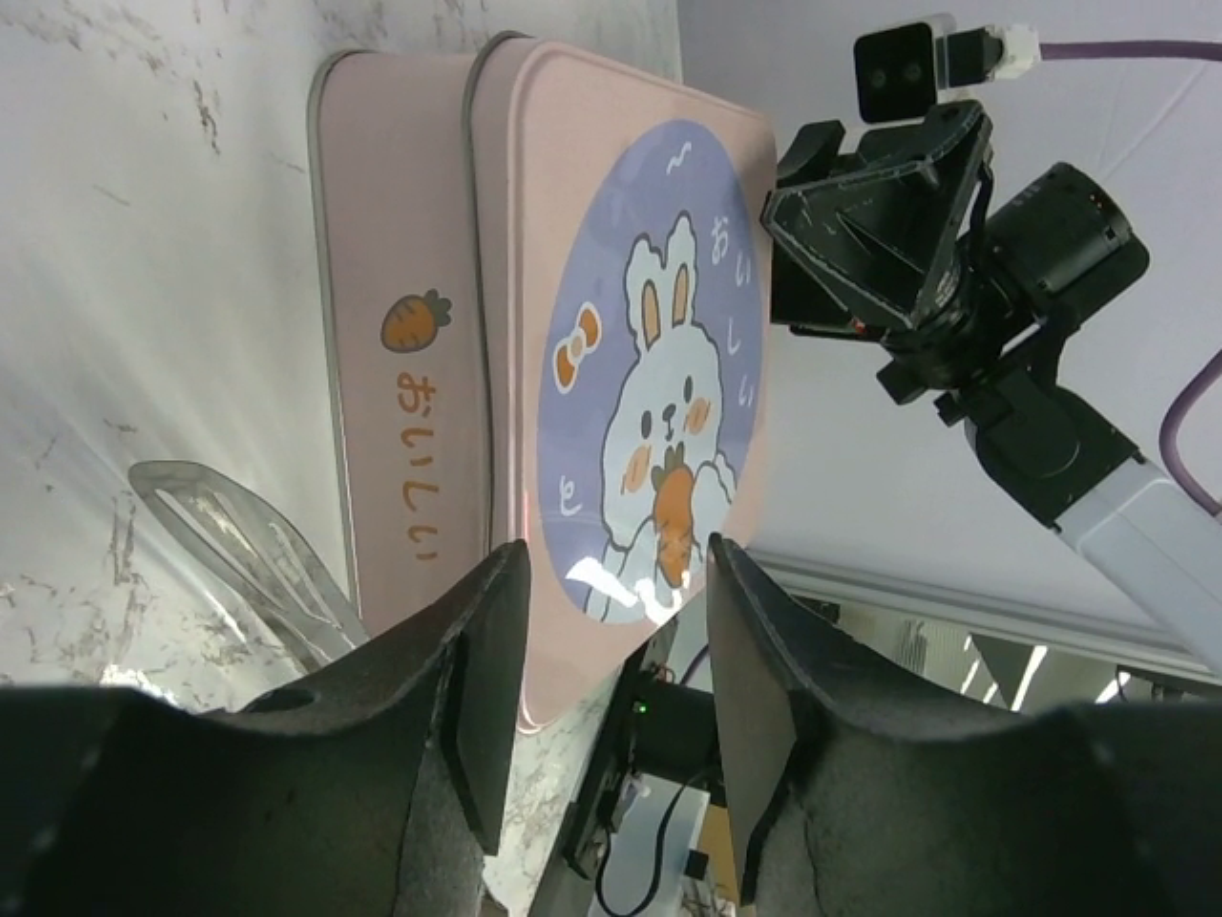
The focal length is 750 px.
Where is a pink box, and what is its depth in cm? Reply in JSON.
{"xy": [558, 182], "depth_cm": 17.1}
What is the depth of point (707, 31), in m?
0.454
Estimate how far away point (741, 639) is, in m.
0.095
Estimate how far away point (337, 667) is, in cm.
8.4
